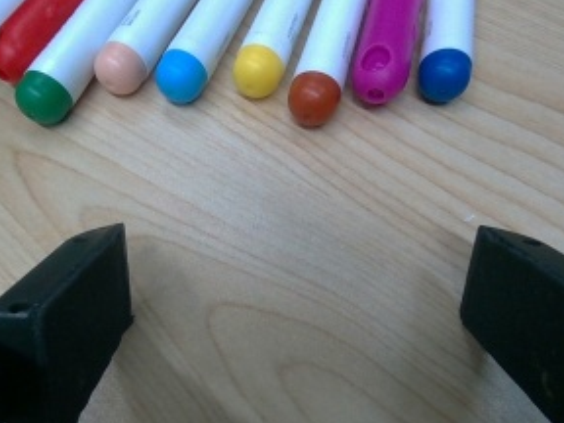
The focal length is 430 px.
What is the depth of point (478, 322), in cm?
9.1
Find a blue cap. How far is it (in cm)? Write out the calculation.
Location: (181, 69)
Edge pixels: (162, 59), (198, 95)
Size in the image = sqrt((198 - 162)**2 + (95 - 59)**2) = 51 px
Physical size ~ 1.4 cm
Distance from the camera = focal length * physical size / size in the image = 430 * 1.4 / 51 = 11.8 cm
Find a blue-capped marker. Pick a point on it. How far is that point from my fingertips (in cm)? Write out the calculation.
Where the fingertips would meet: at (287, 255), depth ~ 11.2 cm
Blue-capped marker: at (445, 65), depth ~ 12.3 cm
Forward = object depth - fingertip depth = 12.3 - 11.2 = 1.1 cm
Right of the fingertips ~ 4.7 cm
Down from the fingertips ~ -5.4 cm
Total distance = sqrt(forward**2 + right**2 + down**2) = sqrt(1.1**2 + 4.7**2 + (-5.4)**2) = 7.2 cm
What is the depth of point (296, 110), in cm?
12.2
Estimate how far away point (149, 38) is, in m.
0.13
